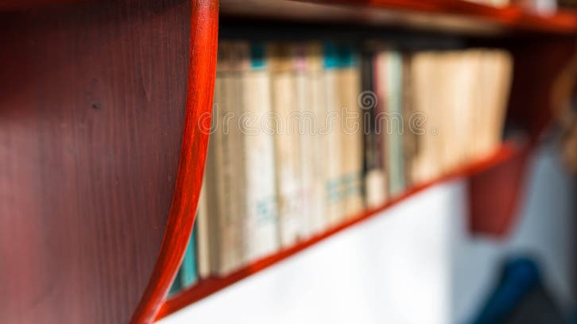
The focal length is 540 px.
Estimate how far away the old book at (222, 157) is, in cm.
57.9
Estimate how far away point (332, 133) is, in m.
0.73
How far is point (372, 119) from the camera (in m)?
0.80
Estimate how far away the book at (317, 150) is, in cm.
70.6
